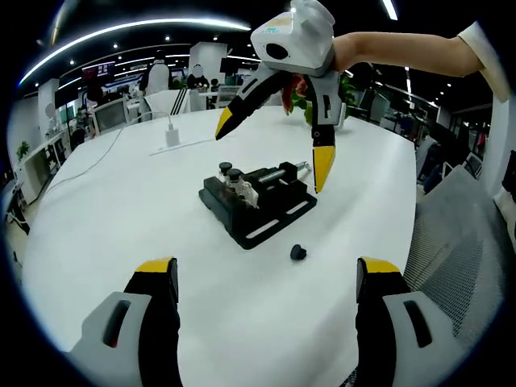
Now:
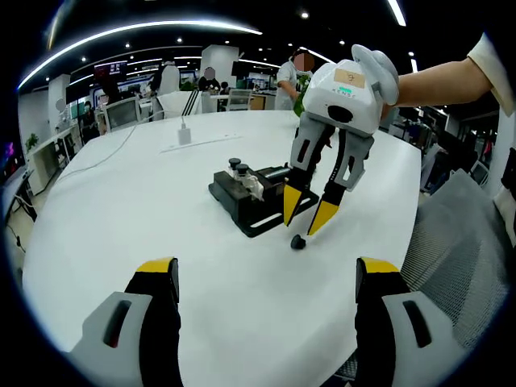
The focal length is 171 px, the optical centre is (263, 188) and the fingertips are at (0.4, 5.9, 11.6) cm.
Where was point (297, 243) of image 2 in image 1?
[298, 253]
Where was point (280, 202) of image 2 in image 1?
[276, 208]
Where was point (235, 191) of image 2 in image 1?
[228, 199]
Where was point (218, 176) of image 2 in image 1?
[209, 183]
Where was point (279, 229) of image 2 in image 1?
[276, 238]
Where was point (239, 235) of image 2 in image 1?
[235, 246]
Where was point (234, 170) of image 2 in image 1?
[225, 176]
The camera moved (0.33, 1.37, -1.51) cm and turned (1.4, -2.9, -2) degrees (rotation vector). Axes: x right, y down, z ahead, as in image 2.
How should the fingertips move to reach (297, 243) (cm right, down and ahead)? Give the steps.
Match in image 1: (298, 253)
Lens distortion: too large to triangulate
Estimated depth ≈ 18.8 cm
Right of the camera ≈ 3.9 cm
Down from the camera ≈ 6.2 cm
Offset = (right, down, depth) - fingertips = (3.9, 6.2, 18.8) - (0.4, 5.9, 11.6) = (3.5, 0.3, 7.2) cm
Is that point where the fingertips would close? no
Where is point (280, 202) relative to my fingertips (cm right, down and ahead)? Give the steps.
Match in image 1: (276, 208)
Lens distortion: small
With the camera's turn undone = (276, 208) rotated by (-1.4, 2.9, 2) degrees = (284, 213)
Parallax in y = 213 - 202 = 11 px
Pixels from centre = 213 - 188 = 25 px
Depth = (focal length * move down - pixels from centre * move ahead) / parallax = (171 * 1.37 - 25 * (-1.51)) / 11 = (234.27 - (-37.75)) / 11 = 272.02 / 11 = 24.7 cm
Right of the camera = (x - centre x) * depth / focal length = (280 - 263) * 24.7 / 171 = 2.5 cm
Down from the camera = (y - centre y) * depth / focal length = (202 - 188) * 24.7 / 171 = 2.0 cm
Offset = (right, down, depth) - fingertips = (2.5, 2.0, 24.7) - (0.4, 5.9, 11.6) = (2.1, -3.9, 13.1) cm
Is that point where the fingertips would close? no
